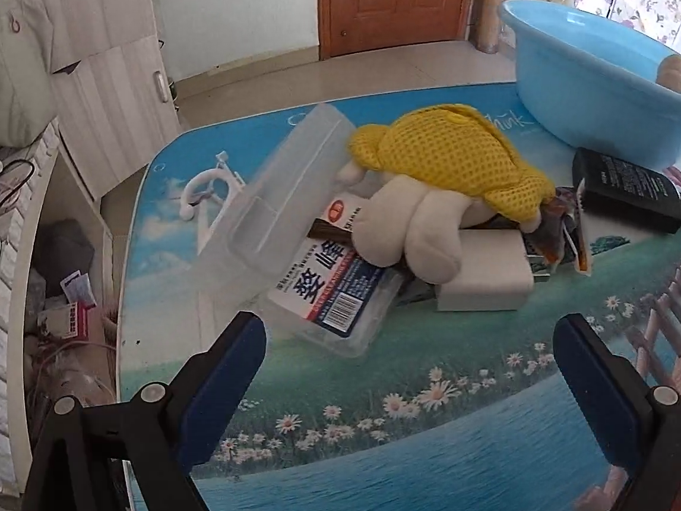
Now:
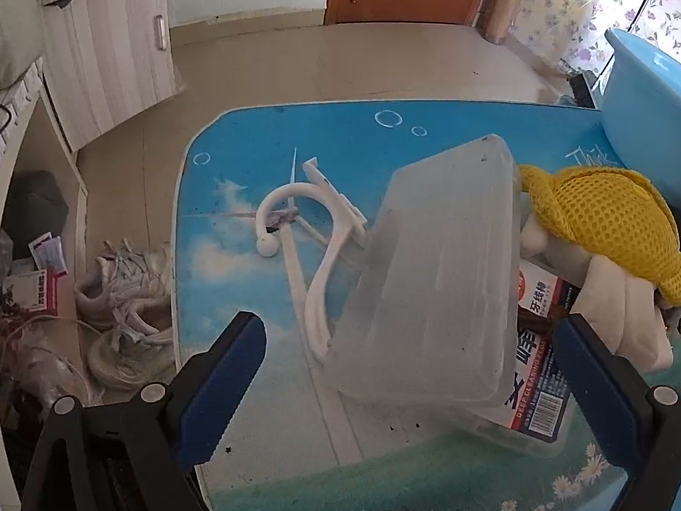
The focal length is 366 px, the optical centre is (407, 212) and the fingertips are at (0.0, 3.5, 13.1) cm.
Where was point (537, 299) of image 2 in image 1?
[350, 220]
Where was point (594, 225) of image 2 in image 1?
[392, 151]
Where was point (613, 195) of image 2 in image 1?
[416, 124]
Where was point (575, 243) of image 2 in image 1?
[381, 169]
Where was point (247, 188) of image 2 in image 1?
[185, 181]
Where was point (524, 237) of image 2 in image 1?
[340, 173]
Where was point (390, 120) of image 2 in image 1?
[299, 120]
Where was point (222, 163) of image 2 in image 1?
[172, 168]
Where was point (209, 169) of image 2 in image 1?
[162, 173]
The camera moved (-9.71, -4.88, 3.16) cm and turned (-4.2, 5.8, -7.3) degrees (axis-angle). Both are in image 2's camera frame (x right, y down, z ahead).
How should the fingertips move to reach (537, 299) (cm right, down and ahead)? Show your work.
Same point in image 1: (350, 220)
Lens distortion: small
With the camera's turn undone = (350, 220) rotated by (4.2, -5.8, 7.3) degrees = (312, 183)
Disparity in x = 312 − 537 = -225 px
Pixels from centre = 312 − 407 = -95 px
Depth = (focal length × move right − pixels from centre × move ahead) / disparity = (366 × (-9.71) − (-95) × 3.16) / (-225) = (-3553.86 − (-300.2)) / (-225) = -3253.66 / (-225) = 14.5 cm
Right of the camera ≈ 5.4 cm
Down from the camera ≈ 3.7 cm
Offset = (right, down, depth) − fingertips = (5.4, 3.7, 14.5) − (0.0, 3.5, 13.1) = (5.4, 0.2, 1.4) cm
Would closing now pinch that exact spot? no
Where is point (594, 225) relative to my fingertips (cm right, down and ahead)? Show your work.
Same point in image 1: (392, 151)
Lens distortion: too large to triangulate
Depth by eye ≈ 13.8 cm
Right of the camera ≈ 7.7 cm
Down from the camera ≈ 0.5 cm
Offset = (right, down, depth) − fingertips = (7.7, 0.5, 13.8) − (0.0, 3.5, 13.1) = (7.7, -3.0, 0.7) cm
Would closing now pinch that exact spot? no
